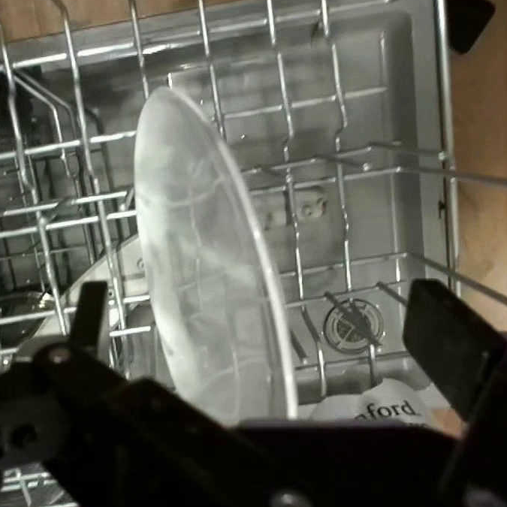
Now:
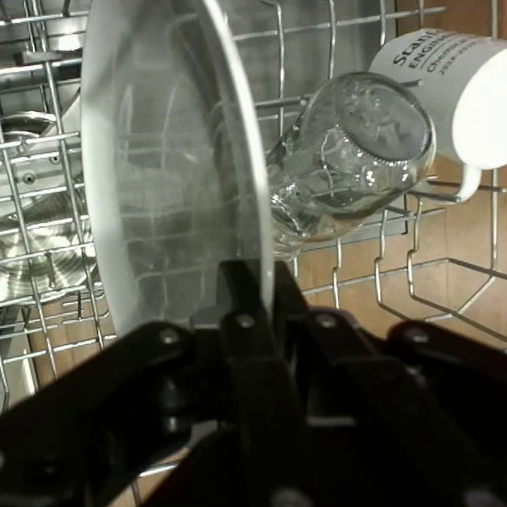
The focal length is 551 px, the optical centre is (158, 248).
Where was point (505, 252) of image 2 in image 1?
out of view
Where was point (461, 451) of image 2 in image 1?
on the gripper
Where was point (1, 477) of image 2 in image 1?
on the gripper
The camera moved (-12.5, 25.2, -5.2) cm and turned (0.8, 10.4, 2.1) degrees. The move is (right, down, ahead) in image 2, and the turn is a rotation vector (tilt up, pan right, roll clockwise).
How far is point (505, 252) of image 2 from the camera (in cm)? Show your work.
In image 1: out of view, so can't triangulate
Estimated depth ~ 122.1 cm
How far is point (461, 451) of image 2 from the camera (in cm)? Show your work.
In image 1: it moves with the camera, so can't triangulate
Estimated depth ~ 7.8 cm
